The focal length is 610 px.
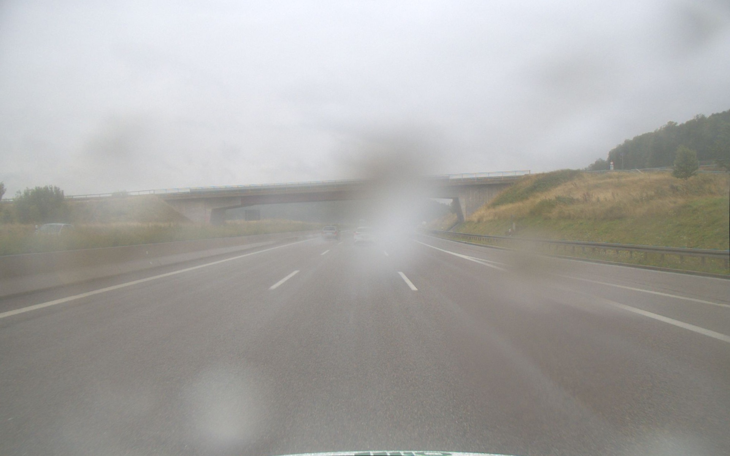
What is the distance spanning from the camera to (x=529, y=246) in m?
42.5

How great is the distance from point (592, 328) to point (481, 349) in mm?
2526

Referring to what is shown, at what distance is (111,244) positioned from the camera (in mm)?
19083

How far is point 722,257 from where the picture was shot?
23083 millimetres

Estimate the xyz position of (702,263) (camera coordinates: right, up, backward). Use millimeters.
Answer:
(12512, -1419, -23206)

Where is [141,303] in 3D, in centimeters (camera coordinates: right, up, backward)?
(-448, -148, -1199)

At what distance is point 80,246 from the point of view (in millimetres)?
16348

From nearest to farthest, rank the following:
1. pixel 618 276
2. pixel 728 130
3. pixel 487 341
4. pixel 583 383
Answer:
pixel 583 383 < pixel 487 341 < pixel 618 276 < pixel 728 130

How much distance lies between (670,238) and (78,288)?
27.7 meters

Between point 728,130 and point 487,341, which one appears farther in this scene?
point 728,130

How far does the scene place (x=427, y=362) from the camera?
697cm

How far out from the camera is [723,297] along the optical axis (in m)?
13.9

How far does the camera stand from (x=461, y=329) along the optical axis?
30.3 ft

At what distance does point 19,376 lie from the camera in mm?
6179

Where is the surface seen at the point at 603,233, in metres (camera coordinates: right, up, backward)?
(14.63, -0.57, -38.54)

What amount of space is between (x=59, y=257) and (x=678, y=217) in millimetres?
30444

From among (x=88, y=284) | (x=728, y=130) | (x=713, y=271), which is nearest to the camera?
(x=88, y=284)

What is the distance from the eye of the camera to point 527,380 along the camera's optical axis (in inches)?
243

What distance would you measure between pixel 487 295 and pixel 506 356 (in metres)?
6.80

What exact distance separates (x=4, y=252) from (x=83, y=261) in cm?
321

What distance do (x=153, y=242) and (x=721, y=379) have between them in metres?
19.1

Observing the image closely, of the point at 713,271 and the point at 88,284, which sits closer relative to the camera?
the point at 88,284

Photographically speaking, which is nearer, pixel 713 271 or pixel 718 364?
pixel 718 364
